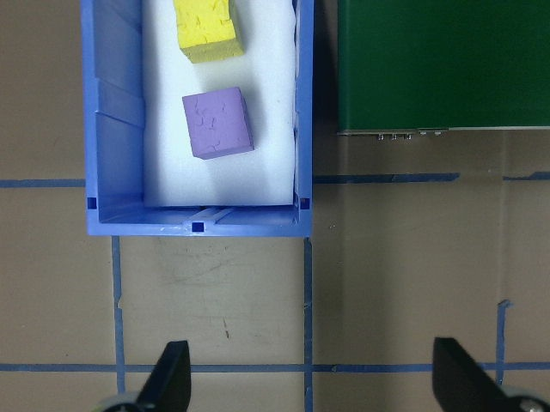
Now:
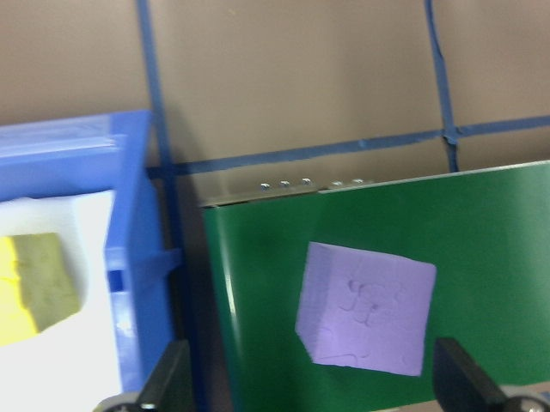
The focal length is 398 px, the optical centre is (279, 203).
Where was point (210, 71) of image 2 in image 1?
out of view
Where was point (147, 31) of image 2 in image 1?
out of view
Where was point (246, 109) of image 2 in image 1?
out of view
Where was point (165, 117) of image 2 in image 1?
out of view
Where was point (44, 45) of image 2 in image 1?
out of view
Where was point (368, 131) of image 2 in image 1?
out of view
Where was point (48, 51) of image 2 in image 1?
out of view
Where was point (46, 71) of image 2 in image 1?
out of view
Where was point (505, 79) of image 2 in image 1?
out of view
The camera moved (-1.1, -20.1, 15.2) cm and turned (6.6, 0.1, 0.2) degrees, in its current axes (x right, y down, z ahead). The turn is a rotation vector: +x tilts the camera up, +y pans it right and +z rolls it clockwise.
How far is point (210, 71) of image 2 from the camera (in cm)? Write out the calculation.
In image 1: out of view, so can't triangulate
Depth ≈ 33.9 cm
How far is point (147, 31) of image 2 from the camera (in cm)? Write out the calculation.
In image 1: out of view, so can't triangulate
Depth ≈ 34.0 cm
